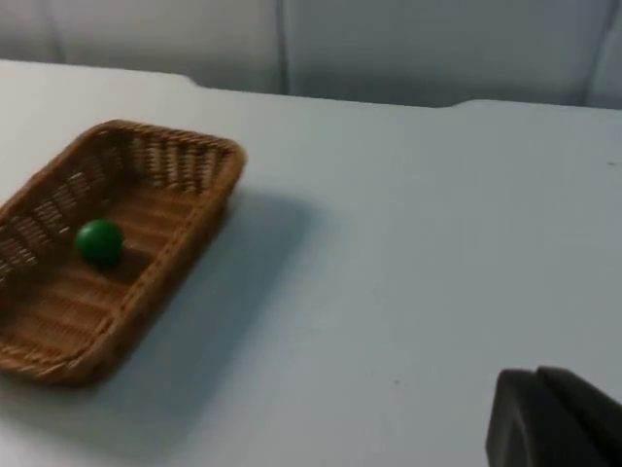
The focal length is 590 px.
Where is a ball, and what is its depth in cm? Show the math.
Location: (99, 240)
Edge pixels: (89, 262), (110, 221)
Apparent span = sqrt((110 - 89)^2 + (262 - 221)^2) = 46 px
Actual span ≈ 4.4 cm
Depth = focal length * actual span / apparent span = 590 * 4.4 / 46 = 56.4 cm
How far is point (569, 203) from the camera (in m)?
0.62
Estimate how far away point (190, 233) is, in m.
0.54
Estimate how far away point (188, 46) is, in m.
0.89
